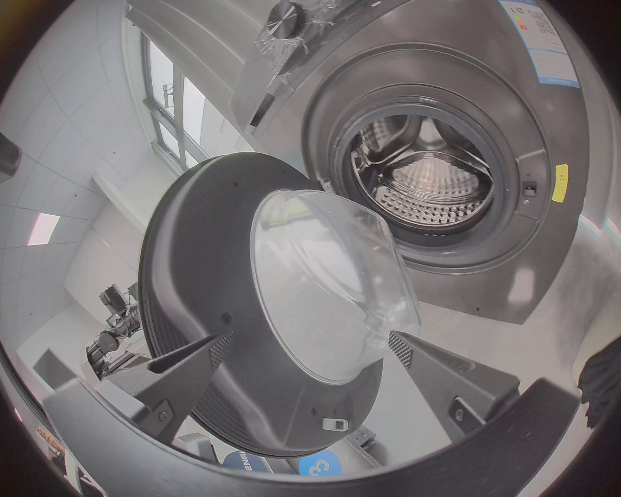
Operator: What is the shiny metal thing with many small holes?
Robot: It is the drum of a washing machine.
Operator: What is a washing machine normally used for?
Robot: It is used for washing clothes and other laundry.
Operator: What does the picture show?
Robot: A wide-angle view from a gripper shows a dark grey front-loading appliance with its round door open, in a room with a window and a tiled ceiling.
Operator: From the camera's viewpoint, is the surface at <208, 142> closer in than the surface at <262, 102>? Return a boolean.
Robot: False
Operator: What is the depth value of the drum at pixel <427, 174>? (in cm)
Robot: 45.3 cm
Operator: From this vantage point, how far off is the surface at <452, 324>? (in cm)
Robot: 42.0 cm
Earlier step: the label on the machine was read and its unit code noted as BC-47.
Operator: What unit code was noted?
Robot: BC-47
